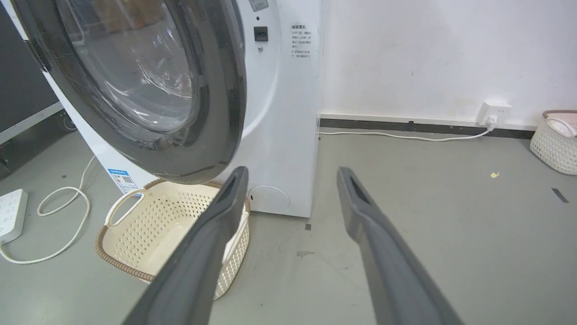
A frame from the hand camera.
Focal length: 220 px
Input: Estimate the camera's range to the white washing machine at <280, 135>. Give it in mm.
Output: around 457 millimetres
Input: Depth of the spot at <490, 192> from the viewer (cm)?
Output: around 70 centimetres
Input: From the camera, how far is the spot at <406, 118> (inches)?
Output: around 37 inches
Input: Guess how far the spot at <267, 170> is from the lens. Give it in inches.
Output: around 21 inches
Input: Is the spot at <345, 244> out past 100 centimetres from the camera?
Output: no
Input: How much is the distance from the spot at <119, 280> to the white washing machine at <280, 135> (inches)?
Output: around 21 inches
